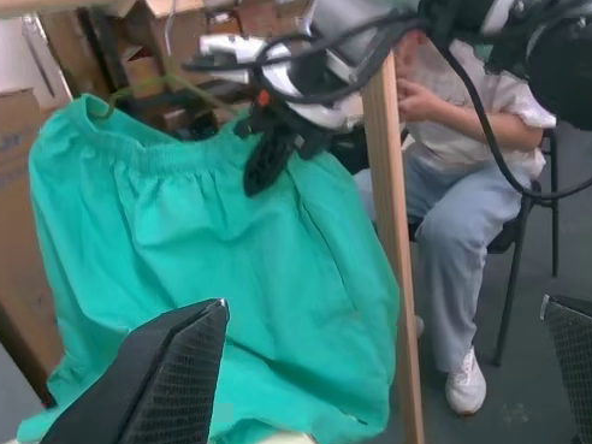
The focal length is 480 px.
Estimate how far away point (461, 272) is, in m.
1.08
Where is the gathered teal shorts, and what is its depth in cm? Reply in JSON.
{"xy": [193, 280], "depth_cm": 41.7}
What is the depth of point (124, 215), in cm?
41.5
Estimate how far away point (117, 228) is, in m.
0.41
